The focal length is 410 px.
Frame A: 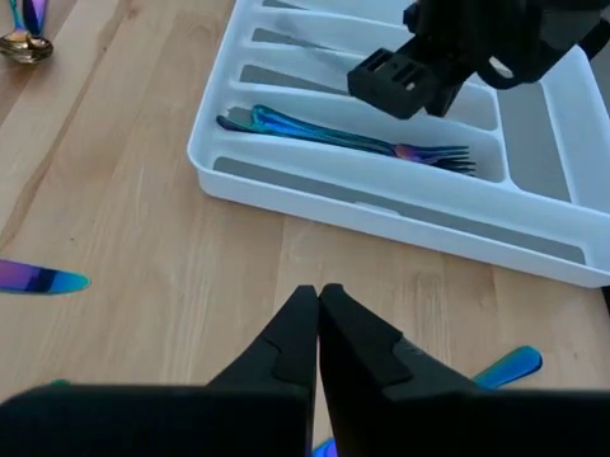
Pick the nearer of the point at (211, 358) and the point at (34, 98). the point at (211, 358)
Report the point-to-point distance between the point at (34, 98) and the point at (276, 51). 0.217 meters
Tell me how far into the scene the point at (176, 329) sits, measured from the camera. 0.274 meters
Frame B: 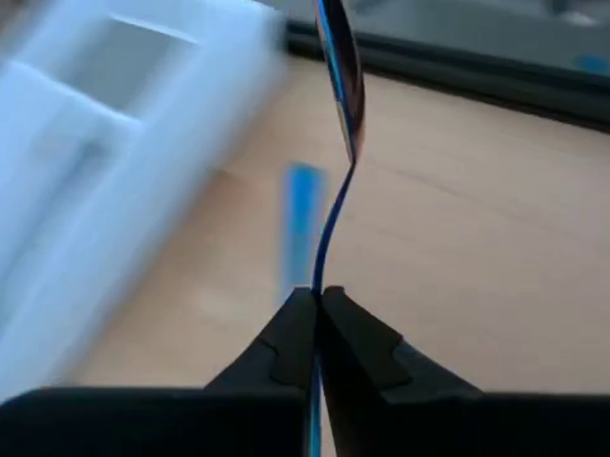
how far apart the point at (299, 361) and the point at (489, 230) 0.202 meters
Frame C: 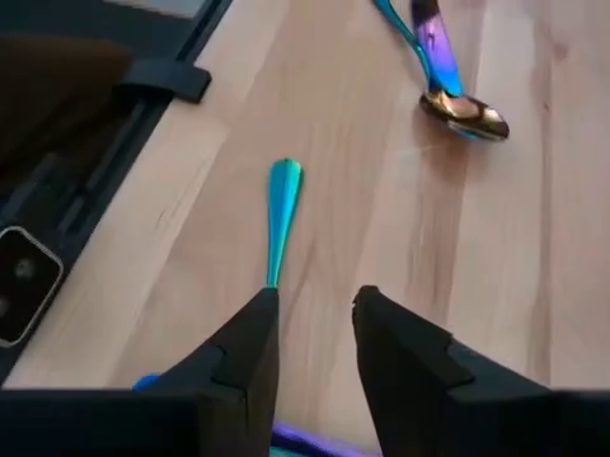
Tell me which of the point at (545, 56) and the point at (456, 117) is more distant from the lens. the point at (545, 56)
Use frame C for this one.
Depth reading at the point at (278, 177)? 0.230 meters
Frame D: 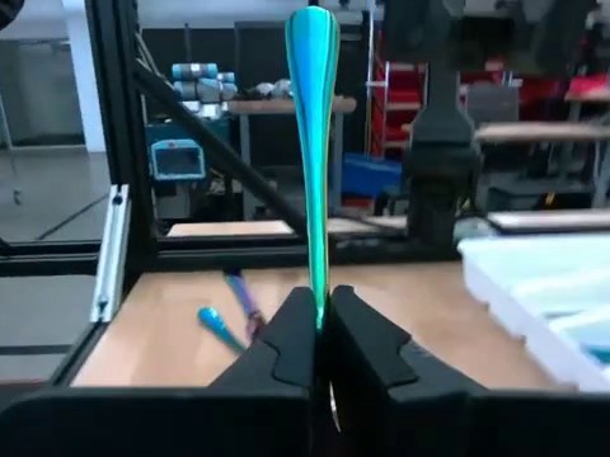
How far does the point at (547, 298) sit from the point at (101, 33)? 0.486 meters
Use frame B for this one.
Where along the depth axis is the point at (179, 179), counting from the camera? 0.297 meters
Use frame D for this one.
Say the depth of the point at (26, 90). 4.241 meters
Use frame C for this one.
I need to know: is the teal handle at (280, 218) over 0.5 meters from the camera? no
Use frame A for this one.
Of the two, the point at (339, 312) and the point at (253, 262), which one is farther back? the point at (253, 262)
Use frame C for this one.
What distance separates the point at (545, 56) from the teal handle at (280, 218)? 0.224 meters
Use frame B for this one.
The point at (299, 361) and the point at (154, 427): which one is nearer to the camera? the point at (154, 427)
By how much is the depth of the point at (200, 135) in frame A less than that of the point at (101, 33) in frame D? 0.081 meters
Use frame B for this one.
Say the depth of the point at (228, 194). 0.306 meters
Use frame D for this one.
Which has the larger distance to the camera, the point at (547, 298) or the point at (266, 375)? the point at (547, 298)
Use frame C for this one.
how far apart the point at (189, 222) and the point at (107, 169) 0.063 meters
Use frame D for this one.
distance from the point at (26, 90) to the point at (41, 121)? 0.342 meters
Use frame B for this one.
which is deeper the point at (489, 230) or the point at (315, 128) the point at (315, 128)
